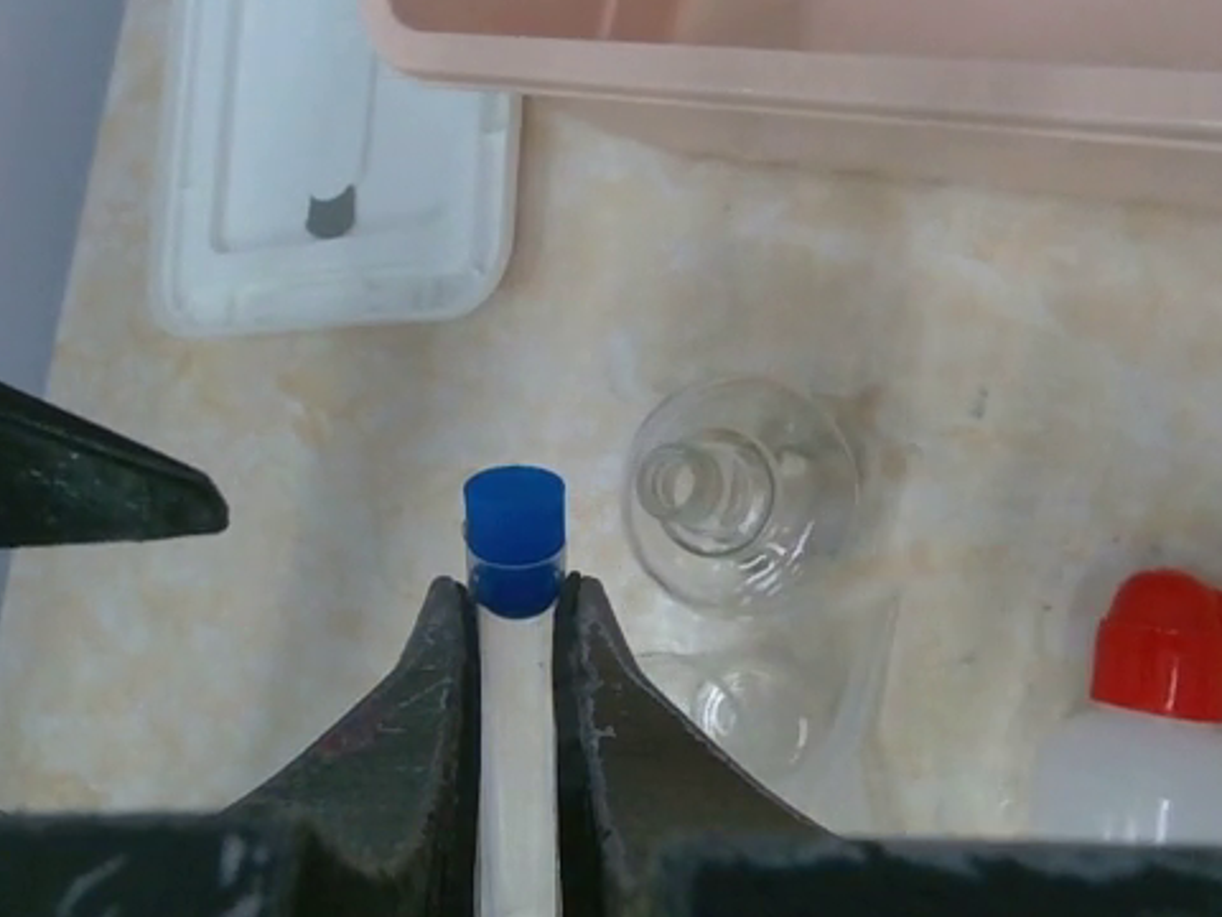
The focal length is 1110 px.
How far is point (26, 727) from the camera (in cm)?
60.3
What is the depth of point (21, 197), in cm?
64.3
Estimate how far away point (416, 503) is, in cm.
47.5
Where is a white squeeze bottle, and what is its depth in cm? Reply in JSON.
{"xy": [1149, 775], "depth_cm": 27.9}
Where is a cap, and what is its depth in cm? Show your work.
Pixel: (510, 495)
Endpoints: (467, 542), (563, 542)
Size in pixels = 563 - 467 = 96 px
True size: about 1.2 cm
Depth = focal length * true size / size in pixels = 1110 * 1.2 / 96 = 13.9 cm
